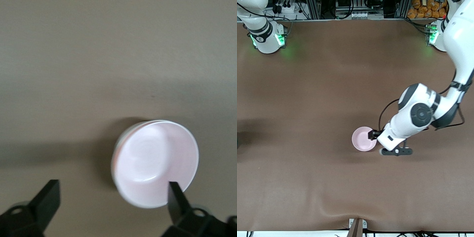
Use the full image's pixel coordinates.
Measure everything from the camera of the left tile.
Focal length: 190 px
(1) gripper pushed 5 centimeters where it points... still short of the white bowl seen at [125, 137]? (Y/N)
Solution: Y
